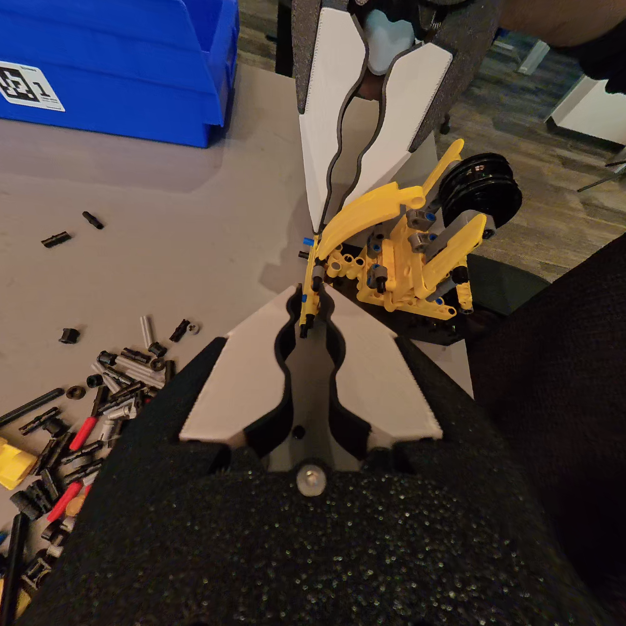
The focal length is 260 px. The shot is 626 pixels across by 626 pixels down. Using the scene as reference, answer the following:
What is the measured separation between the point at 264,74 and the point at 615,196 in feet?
9.108

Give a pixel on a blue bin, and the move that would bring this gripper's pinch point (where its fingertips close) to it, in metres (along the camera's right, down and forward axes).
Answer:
(111, 67), offset (-0.148, -0.166, 0.040)

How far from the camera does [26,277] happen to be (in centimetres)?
17.2

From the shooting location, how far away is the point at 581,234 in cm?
160.6

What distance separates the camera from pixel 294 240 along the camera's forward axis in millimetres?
228

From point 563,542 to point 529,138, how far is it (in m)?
2.864

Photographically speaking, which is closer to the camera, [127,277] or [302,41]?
[302,41]

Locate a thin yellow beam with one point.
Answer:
(308, 271)

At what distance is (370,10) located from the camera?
12.6 cm

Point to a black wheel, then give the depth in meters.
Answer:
[481,193], 0.112 meters

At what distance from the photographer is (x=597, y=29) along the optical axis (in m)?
0.204

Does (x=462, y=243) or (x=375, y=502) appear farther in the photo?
(x=462, y=243)

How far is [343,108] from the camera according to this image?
135 mm

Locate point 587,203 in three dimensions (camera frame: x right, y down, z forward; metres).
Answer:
(1.852, -0.739, 1.775)

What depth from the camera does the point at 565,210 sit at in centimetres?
169.4

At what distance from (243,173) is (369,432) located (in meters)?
0.261

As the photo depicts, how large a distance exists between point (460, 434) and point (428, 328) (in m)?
0.122

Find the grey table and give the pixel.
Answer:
[169,237]

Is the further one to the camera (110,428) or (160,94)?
(160,94)

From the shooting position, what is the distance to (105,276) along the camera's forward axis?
182 mm

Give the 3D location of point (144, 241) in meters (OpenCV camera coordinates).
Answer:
(-0.129, -0.055, 0.200)

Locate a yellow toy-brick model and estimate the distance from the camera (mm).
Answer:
(403, 267), 148 mm
